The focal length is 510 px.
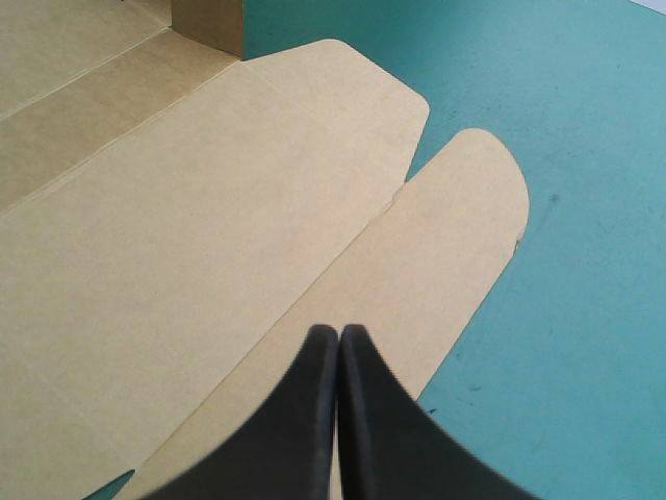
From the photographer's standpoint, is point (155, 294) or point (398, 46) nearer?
point (155, 294)

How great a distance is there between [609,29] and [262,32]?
38.1cm

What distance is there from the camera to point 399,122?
17.74 inches

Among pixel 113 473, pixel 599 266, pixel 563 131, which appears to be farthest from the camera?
pixel 563 131

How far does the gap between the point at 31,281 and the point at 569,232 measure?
0.386m

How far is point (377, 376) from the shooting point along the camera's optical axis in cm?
9.4

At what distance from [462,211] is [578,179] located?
11.5 centimetres

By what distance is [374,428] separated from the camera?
77 mm

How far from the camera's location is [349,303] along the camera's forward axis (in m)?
0.348

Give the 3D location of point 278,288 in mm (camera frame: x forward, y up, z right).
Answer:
(348, -42, -36)

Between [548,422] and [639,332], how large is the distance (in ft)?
0.337

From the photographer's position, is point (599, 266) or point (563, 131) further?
point (563, 131)

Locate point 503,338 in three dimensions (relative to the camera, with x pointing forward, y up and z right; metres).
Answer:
(0.348, -0.075, 0.115)

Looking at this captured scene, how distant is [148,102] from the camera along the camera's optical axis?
427mm

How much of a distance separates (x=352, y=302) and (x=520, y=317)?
11.8 centimetres

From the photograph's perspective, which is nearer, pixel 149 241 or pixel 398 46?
pixel 149 241

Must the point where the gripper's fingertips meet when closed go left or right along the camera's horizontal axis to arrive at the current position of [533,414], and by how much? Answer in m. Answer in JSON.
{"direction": "right", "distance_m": 0.123}

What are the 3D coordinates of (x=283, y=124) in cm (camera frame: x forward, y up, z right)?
(43.2, 8.5, -4.1)

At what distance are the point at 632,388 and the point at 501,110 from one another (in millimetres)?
256

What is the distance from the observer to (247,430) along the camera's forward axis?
76mm

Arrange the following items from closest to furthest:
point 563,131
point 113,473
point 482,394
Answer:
point 113,473 < point 482,394 < point 563,131

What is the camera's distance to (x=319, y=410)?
0.082 metres

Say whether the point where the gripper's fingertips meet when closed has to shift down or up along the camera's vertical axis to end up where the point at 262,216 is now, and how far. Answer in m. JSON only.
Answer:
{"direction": "up", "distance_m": 0.039}

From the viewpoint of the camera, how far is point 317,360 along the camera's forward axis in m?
0.098

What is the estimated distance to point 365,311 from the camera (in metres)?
0.346

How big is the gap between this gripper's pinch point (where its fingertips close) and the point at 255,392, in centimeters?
20.3

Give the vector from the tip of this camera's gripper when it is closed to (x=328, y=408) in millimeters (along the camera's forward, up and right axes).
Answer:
(-38, 2, -2)
